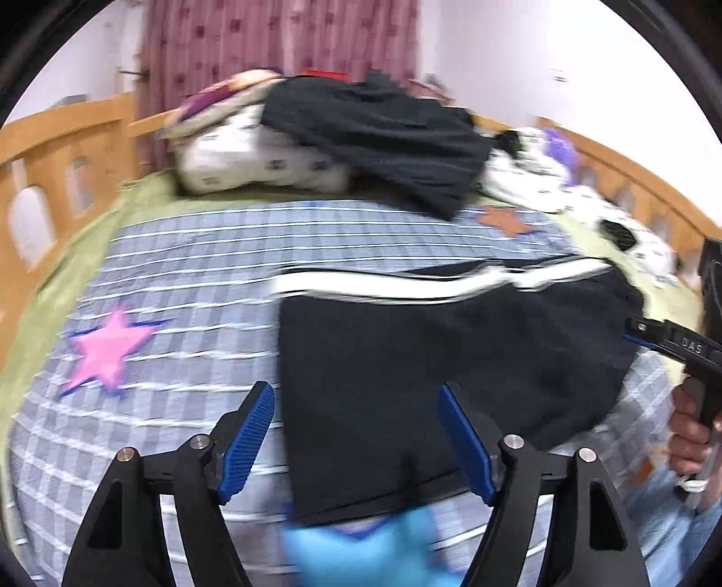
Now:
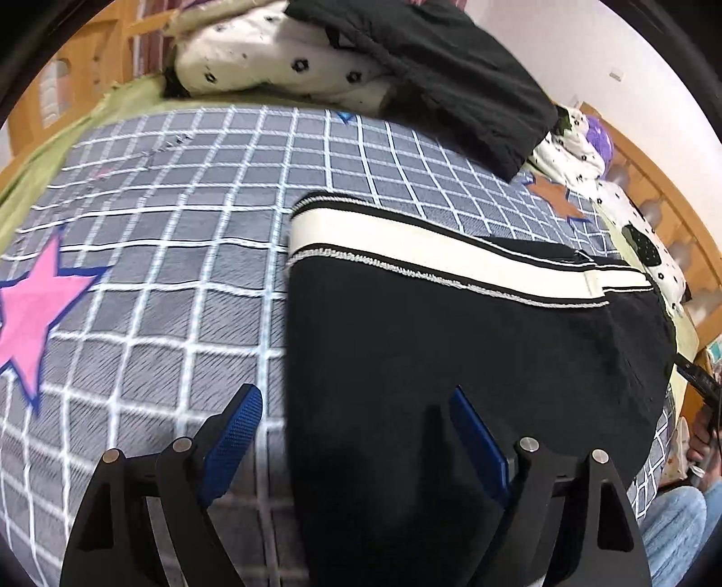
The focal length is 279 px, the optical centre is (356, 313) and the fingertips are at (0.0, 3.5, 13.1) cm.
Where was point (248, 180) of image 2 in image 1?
[246, 263]
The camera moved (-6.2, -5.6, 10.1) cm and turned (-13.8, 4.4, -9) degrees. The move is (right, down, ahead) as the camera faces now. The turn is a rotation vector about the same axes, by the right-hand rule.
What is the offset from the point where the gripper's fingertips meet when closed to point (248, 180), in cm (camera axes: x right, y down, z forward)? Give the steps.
Same point in image 1: (246, 263)
Lens distortion: too large to triangulate
Estimated depth ≈ 21.8 cm
Right of the camera ≈ -9.8 cm
Down from the camera ≈ -12.0 cm
From the fingertips = (right, down, depth) − fingertips = (-9.8, -12.0, 21.8) − (0.0, 3.5, 13.1) = (-9.8, -15.5, 8.7) cm
Between the fingers? no
